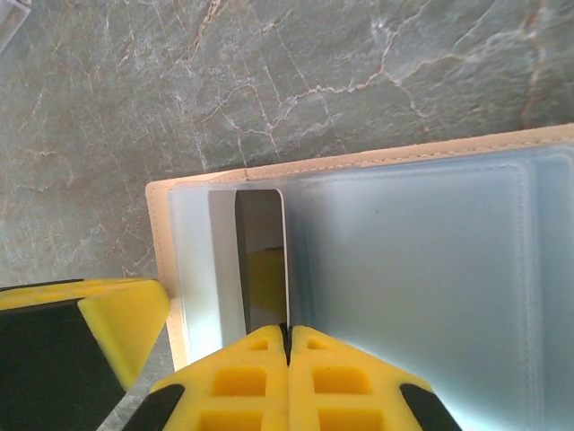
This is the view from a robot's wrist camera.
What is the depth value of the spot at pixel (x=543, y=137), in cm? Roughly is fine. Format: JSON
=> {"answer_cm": 7}
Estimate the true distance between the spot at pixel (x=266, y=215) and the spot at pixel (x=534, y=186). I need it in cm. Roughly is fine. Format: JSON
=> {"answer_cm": 7}
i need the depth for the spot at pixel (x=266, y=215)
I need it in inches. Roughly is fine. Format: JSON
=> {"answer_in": 4}
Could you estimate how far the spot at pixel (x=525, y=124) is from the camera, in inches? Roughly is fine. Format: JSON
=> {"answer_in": 3}
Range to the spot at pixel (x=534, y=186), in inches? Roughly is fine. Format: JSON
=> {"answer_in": 3}
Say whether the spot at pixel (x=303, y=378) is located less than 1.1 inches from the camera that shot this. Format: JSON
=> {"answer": false}
